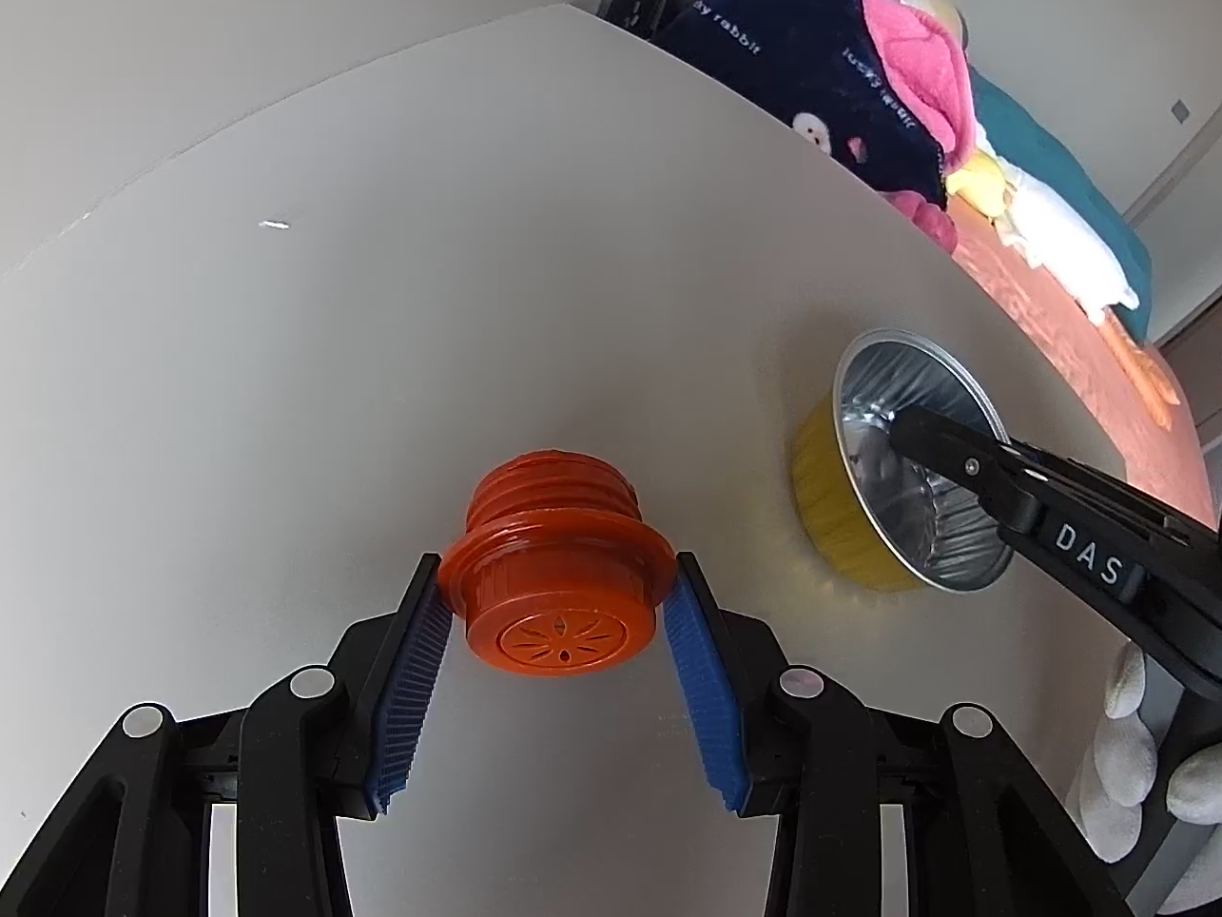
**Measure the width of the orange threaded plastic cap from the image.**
Roughly 1.4 inches

